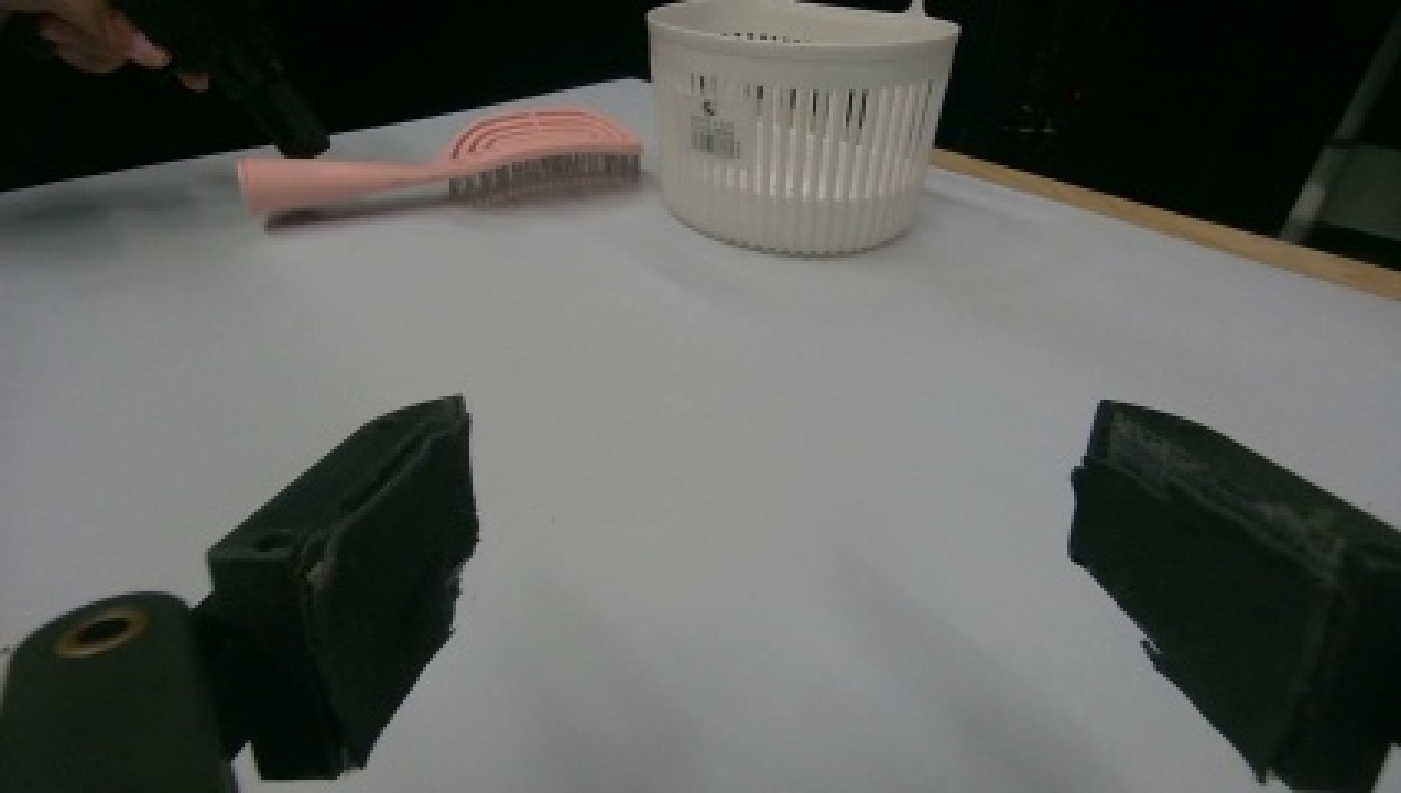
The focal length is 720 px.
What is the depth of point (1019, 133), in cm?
175.2
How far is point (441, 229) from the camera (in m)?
0.395
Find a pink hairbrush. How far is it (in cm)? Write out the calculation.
Pixel: (543, 150)
Edges: (245, 196), (637, 137)
Span in the image = sqrt((637 - 245)**2 + (196 - 137)**2) = 396 px
True span ~ 21.8 cm
Depth = focal length * true span / span in the image = 720 * 21.8 / 396 = 39.6 cm
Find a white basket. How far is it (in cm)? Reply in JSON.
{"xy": [801, 90], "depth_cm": 31.4}
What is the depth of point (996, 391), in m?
0.274
